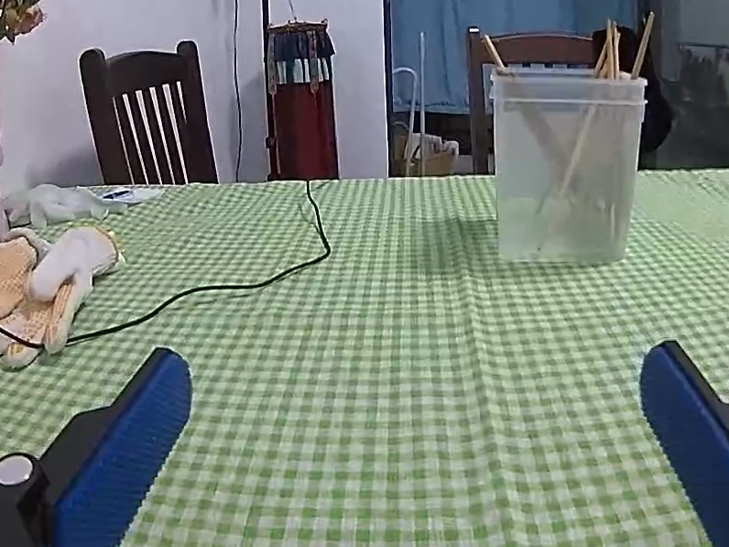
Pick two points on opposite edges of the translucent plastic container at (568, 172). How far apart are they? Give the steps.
Physical size: about 13.6 cm
Edges: (495, 167), (637, 164)
Apparent size = sqrt((637 - 495)^2 + (167 - 164)^2) = 142 px
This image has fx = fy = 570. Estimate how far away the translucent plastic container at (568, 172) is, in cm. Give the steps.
Depth = focal length * physical size / apparent size = 570 * 13.6 / 142 = 54.6 cm
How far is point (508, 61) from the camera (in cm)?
130.8
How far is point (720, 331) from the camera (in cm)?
37.9
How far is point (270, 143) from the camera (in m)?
1.928
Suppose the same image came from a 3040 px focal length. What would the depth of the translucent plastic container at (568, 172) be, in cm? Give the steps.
Depth = focal length * physical size / apparent size = 3040 * 13.6 / 142 = 291.2 cm
